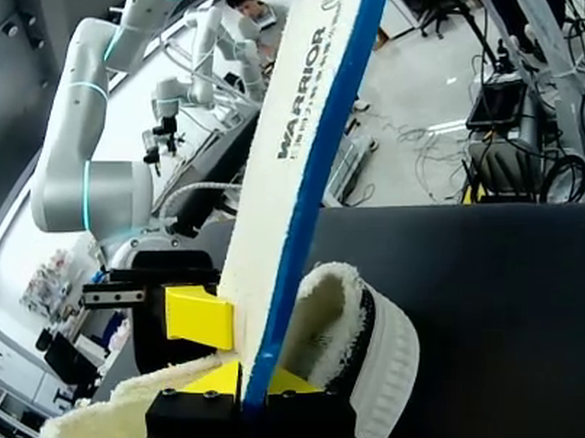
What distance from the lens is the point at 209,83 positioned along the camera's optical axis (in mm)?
1275

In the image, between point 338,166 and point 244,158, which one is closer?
point 244,158

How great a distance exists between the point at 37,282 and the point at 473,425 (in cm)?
508.7

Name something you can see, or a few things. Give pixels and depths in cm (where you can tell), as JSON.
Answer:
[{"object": "insole", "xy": [301, 129]}, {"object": "shoe", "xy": [366, 332], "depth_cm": 12.3}]

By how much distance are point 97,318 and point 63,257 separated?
3.499ft

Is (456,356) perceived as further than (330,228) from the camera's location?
No

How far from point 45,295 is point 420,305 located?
16.520 feet

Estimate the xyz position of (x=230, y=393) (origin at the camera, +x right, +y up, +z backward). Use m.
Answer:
(-0.019, -0.057, -0.087)

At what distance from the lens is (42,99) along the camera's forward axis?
306.5cm

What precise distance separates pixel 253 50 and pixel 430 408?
5.904 ft

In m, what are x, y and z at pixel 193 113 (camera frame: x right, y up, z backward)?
(-1.302, 1.472, -3.883)

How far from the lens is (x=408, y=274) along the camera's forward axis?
0.172 meters

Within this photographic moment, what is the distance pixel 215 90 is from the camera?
2.039 m

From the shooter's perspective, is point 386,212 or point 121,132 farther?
point 121,132

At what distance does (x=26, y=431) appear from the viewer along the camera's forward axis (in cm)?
161.2

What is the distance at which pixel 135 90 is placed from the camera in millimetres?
3937

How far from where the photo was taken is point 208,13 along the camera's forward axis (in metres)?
1.113

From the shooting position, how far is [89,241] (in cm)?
370.4
